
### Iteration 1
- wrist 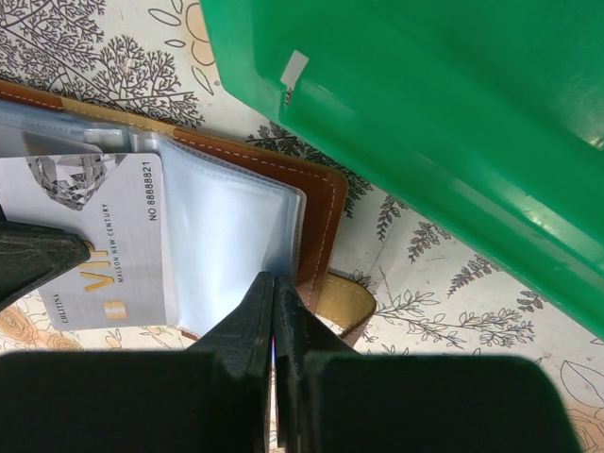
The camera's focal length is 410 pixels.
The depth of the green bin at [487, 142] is 69 millimetres.
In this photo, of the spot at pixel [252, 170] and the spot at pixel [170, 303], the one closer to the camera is the spot at pixel [252, 170].
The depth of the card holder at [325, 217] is 132 millimetres.

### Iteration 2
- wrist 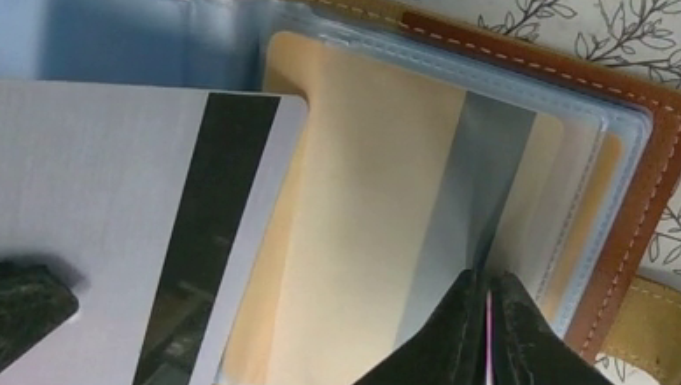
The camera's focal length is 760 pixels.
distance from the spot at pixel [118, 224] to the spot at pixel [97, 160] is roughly 15 millimetres
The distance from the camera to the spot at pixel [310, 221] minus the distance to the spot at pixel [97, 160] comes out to 22 millimetres.

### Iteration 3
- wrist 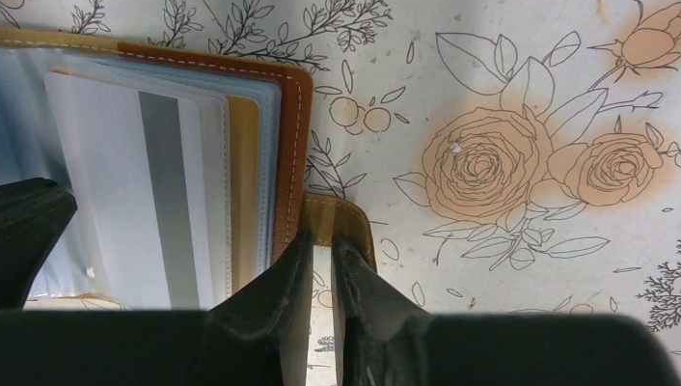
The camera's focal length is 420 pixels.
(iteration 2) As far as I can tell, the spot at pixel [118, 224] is 141 millimetres from the camera.
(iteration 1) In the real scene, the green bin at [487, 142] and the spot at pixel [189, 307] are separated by 135 millimetres, point to point.

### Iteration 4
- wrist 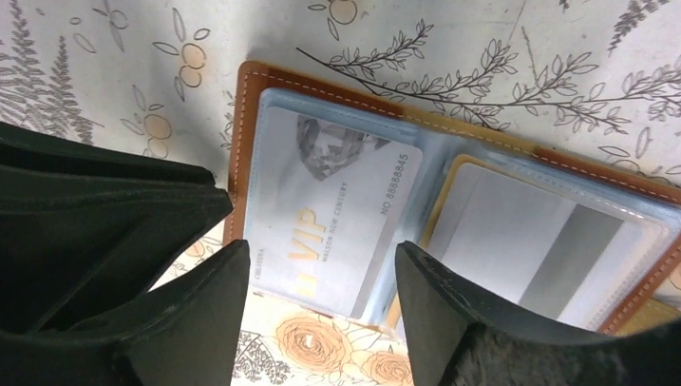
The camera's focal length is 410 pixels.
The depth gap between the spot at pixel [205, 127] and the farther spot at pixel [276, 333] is 49 millimetres.
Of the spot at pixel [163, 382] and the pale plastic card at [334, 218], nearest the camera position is the spot at pixel [163, 382].
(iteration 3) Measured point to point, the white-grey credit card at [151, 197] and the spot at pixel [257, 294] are 69 millimetres apart.
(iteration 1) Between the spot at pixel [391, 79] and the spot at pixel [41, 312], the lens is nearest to the spot at pixel [391, 79].
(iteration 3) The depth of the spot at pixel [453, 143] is 133 millimetres.
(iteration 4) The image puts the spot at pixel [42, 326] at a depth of 122 millimetres.
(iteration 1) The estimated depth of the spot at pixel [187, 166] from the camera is 130 millimetres.
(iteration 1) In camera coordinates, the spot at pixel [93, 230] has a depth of 145 millimetres.
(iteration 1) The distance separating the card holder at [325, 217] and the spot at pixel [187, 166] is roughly 47 millimetres.
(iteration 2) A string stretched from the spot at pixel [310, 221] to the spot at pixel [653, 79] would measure 71 millimetres.
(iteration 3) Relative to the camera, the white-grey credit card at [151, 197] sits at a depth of 136 millimetres.
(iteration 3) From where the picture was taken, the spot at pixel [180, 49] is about 120 millimetres away.
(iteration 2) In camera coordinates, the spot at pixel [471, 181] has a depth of 139 millimetres.
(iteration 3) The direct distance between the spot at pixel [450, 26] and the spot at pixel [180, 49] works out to 77 millimetres.
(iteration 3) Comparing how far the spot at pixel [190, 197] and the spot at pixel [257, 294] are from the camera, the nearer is the spot at pixel [257, 294].
